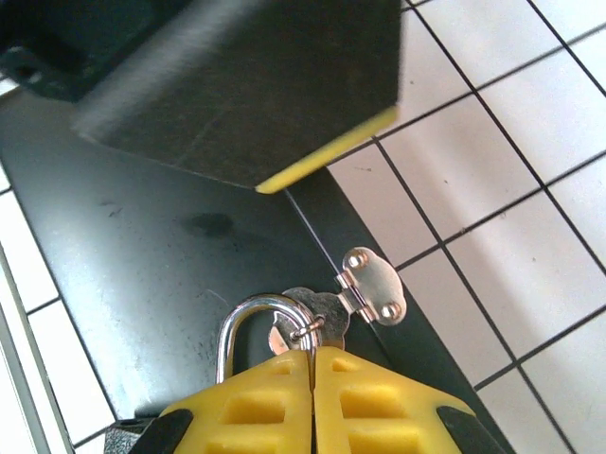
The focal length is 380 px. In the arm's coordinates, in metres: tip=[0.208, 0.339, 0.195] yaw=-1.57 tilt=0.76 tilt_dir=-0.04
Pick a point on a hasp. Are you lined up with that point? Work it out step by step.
Hasp: pixel (373, 284)
Spot straight below the gripper: (301, 352)
Error right in the image ≈ 0.016 m
Error up in the image ≈ 0.020 m
Image right, in the arm's axes = (cos(yaw), sin(yaw)) = (cos(-1.57), sin(-1.57)) = (0.001, -1.000)
Image up, in the arm's axes = (-sin(yaw), cos(yaw)) = (1.000, 0.001)
Move = error right * image right + error up * image up = 0.016 * (0.001, -1.000) + 0.020 * (1.000, 0.001) = (0.020, -0.016) m
Goal = tip + move = (0.208, 0.339) + (0.020, -0.016) = (0.228, 0.323) m
Distance to move = sqrt(0.020^2 + (-0.016)^2) = 0.026 m
Lined up (within 0.02 m)? 0.026 >= 0.02, so no
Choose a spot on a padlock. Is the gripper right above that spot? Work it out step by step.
Padlock: pixel (257, 303)
Spot straight below the gripper: (301, 352)
Error right in the image ≈ -0.014 m
Error up in the image ≈ 0.017 m
Image right, in the arm's axes = (cos(yaw), sin(yaw)) = (cos(-1.57), sin(-1.57)) = (0.001, -1.000)
Image up, in the arm's axes = (-sin(yaw), cos(yaw)) = (1.000, 0.001)
Move = error right * image right + error up * image up = -0.014 * (0.001, -1.000) + 0.017 * (1.000, 0.001) = (0.017, 0.014) m
Goal = tip + move = (0.208, 0.339) + (0.017, 0.014) = (0.225, 0.353) m
Distance to move = sqrt(0.017^2 + 0.014^2) = 0.022 m
Lined up (within 0.02 m)? 0.022 >= 0.02, so no
